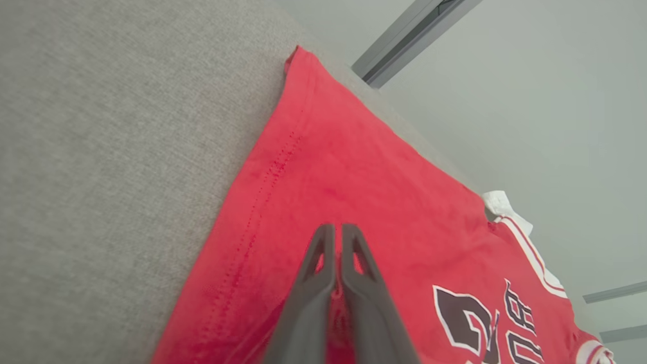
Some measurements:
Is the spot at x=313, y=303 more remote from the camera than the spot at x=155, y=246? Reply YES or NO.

NO.

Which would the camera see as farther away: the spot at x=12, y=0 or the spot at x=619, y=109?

The spot at x=619, y=109.

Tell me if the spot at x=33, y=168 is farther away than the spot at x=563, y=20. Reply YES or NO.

NO.

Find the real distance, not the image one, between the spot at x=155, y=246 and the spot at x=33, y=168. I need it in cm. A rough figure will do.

4 cm.

